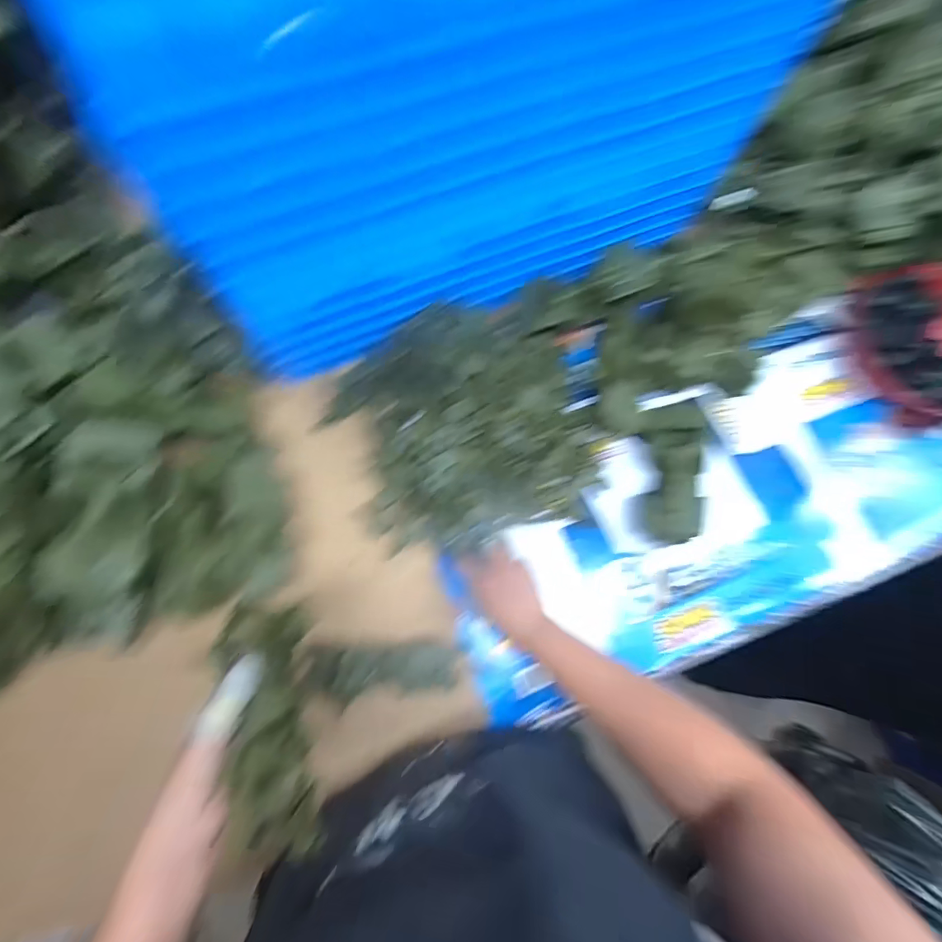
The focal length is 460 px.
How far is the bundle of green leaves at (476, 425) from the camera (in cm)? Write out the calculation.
Edge pixels: (326, 423), (588, 423)
Physical size ≈ 32.9 cm
Size in pixels = 588 − 326 = 262 px
Depth = focal length × physical size ÷ size in pixels = 460 × 32.9 ÷ 262 = 57.8 cm
